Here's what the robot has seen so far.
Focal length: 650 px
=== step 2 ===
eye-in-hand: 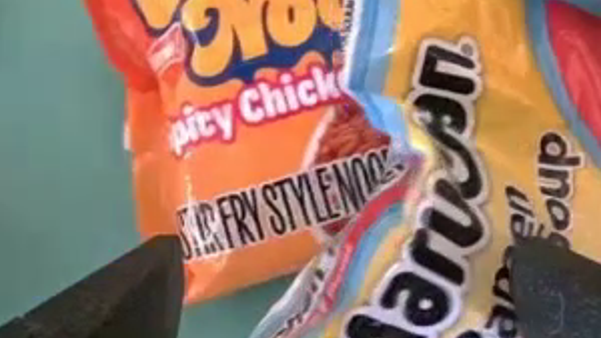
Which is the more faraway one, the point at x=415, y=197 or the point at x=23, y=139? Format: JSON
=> {"value": "point at x=23, y=139"}
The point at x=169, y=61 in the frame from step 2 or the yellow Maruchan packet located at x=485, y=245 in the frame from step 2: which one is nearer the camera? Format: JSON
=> {"value": "yellow Maruchan packet located at x=485, y=245 in the frame from step 2"}
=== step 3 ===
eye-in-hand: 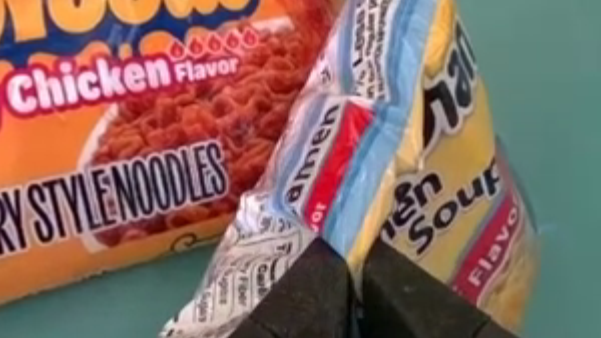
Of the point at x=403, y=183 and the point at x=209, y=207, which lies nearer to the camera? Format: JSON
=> {"value": "point at x=403, y=183"}
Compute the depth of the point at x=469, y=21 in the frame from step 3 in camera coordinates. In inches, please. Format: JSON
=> {"value_in": 9.4}
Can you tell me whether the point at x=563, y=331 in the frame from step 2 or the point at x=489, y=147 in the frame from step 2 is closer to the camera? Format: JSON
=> {"value": "point at x=563, y=331 in the frame from step 2"}
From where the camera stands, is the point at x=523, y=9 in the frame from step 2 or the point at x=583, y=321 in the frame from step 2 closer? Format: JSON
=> {"value": "point at x=583, y=321 in the frame from step 2"}
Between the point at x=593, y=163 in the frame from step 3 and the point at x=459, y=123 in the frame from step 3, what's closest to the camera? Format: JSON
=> {"value": "point at x=459, y=123 in the frame from step 3"}
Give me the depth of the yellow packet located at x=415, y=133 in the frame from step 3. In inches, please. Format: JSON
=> {"value_in": 4.5}
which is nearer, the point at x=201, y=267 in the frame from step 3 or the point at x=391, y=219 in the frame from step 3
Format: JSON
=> {"value": "point at x=391, y=219 in the frame from step 3"}
